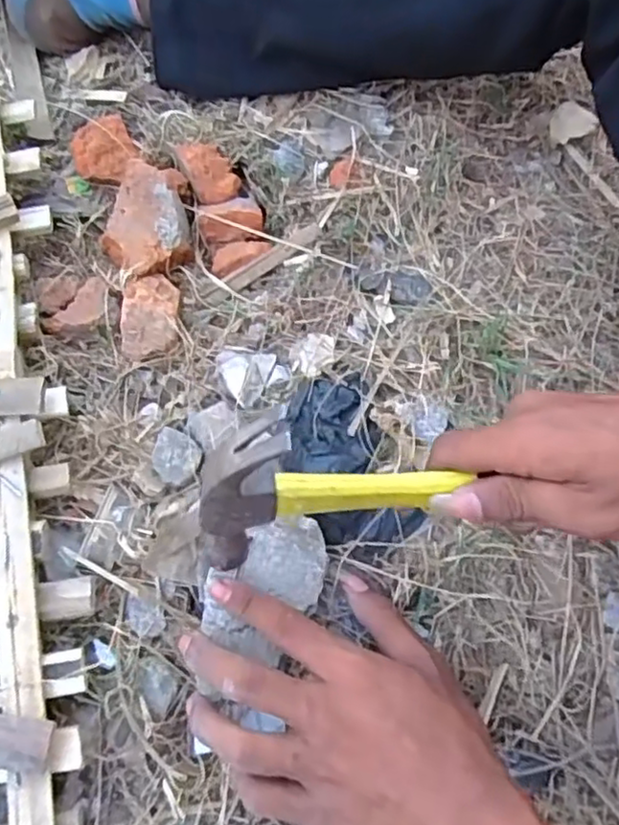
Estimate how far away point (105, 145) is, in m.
0.458
